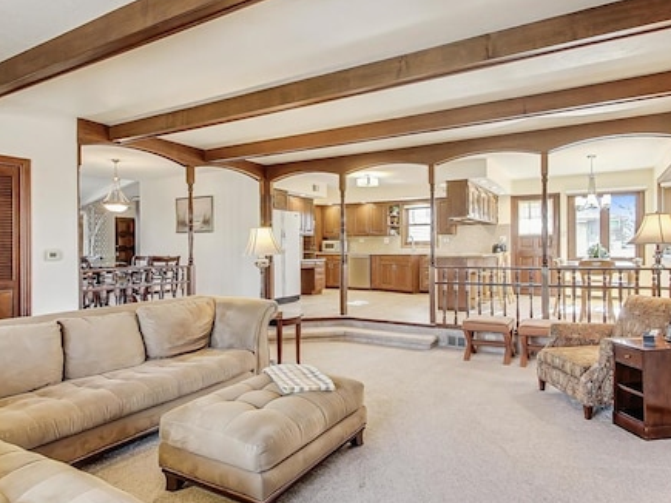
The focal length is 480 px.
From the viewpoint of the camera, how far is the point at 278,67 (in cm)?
378

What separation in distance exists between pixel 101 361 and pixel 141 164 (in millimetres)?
5257

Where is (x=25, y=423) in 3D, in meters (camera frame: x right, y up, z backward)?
(-1.52, -0.85, -2.34)

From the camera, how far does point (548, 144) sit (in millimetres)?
5537

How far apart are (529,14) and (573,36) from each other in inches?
11.3

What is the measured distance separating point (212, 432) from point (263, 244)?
3.41m

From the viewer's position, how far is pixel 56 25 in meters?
3.09

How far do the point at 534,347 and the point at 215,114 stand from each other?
13.4 feet

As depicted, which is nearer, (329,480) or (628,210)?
(329,480)

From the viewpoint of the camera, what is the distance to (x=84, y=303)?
5392mm

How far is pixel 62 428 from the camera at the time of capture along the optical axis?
247 cm

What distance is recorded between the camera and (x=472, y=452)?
2.85 metres

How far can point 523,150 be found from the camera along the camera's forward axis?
224 inches

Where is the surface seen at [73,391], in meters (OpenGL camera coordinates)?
(-1.53, -0.82, -2.78)

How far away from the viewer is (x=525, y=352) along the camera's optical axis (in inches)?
191

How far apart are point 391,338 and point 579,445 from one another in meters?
3.21

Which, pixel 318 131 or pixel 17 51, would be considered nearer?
pixel 17 51

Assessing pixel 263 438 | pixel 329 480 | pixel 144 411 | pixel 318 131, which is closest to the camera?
pixel 263 438

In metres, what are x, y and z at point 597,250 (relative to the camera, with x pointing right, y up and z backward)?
(4.18, 0.00, -7.51)

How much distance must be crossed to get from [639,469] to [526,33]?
8.76 feet

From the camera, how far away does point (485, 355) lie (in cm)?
536

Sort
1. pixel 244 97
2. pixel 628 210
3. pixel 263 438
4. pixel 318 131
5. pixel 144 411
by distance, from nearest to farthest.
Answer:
1. pixel 263 438
2. pixel 144 411
3. pixel 244 97
4. pixel 318 131
5. pixel 628 210

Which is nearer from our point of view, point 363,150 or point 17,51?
point 17,51
